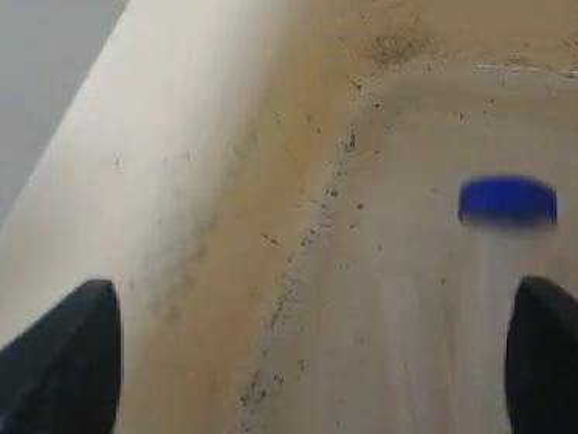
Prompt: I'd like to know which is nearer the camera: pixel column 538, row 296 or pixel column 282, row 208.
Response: Pixel column 538, row 296 sits closer.

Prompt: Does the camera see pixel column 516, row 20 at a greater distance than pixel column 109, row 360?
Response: Yes.

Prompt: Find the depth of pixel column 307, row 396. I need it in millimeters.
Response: It's roughly 329 millimeters from the lens.

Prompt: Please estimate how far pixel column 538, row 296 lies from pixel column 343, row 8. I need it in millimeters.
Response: Looks like 264 millimeters.

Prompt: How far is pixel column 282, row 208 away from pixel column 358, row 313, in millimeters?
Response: Close to 60 millimeters.

